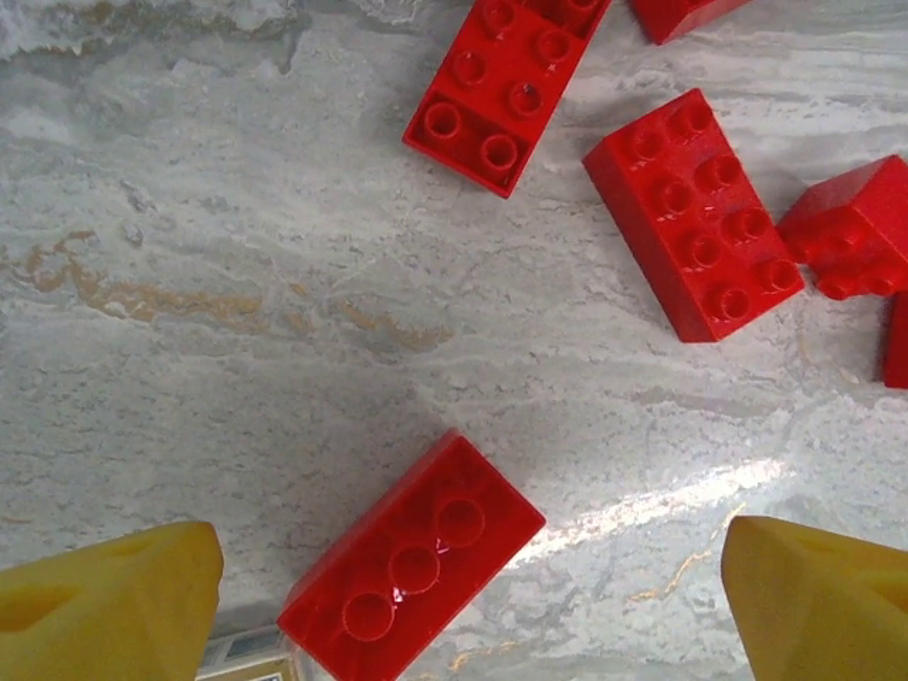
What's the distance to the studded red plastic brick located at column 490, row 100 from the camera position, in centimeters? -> I'd say 14.5 cm.
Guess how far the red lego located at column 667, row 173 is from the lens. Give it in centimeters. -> The depth is 15.0 cm.
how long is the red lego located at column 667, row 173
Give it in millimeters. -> I'd put the red lego located at column 667, row 173 at 62 mm.
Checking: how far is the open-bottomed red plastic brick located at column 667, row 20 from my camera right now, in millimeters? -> 157 mm from the camera.
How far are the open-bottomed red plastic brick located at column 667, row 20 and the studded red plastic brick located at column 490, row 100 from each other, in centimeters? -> About 5.9 cm apart.
